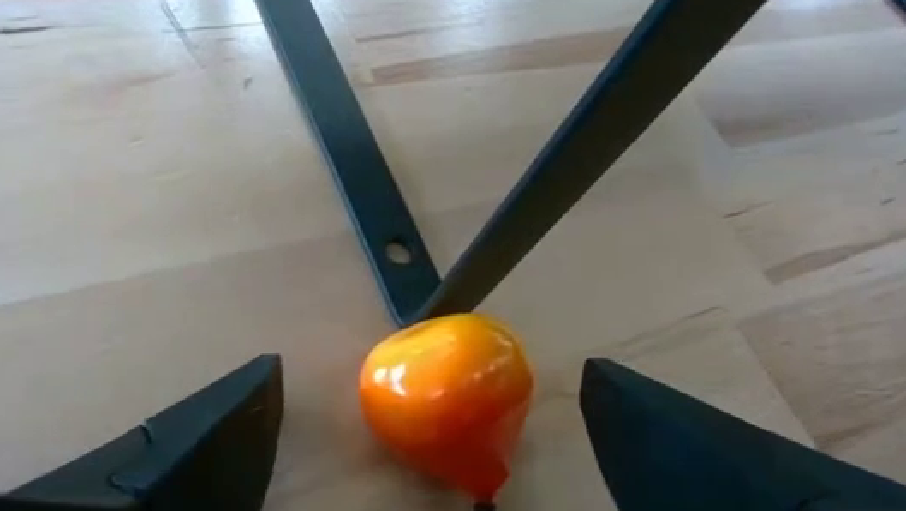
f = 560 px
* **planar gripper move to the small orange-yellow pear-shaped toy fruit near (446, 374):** 1 millimeter right, 10 millimeters up
